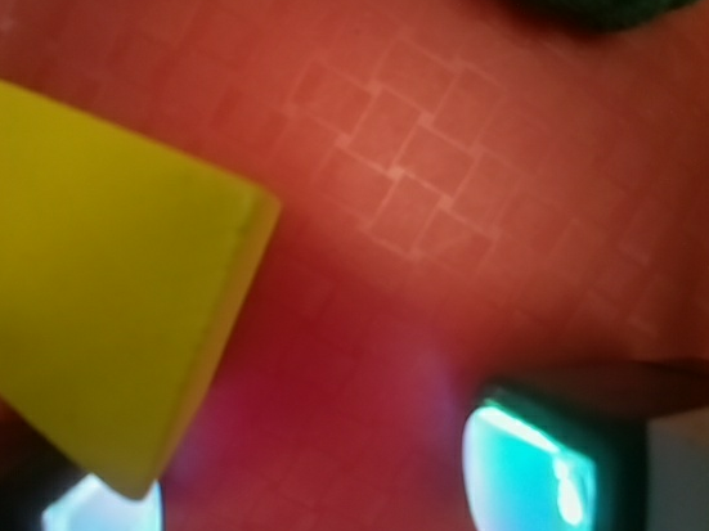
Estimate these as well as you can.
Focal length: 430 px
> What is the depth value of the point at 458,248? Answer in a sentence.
From the viewpoint of this photo, the point at 458,248 is 8.0 cm away.
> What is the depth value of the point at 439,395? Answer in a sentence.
From the viewpoint of this photo, the point at 439,395 is 8.3 cm away.
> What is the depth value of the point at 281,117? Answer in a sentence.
From the viewpoint of this photo, the point at 281,117 is 7.5 cm away.
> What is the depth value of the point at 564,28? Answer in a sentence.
From the viewpoint of this photo, the point at 564,28 is 7.8 cm away.
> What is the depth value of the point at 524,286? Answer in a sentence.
From the viewpoint of this photo, the point at 524,286 is 8.2 cm away.
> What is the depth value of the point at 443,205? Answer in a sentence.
From the viewpoint of this photo, the point at 443,205 is 7.9 cm away.
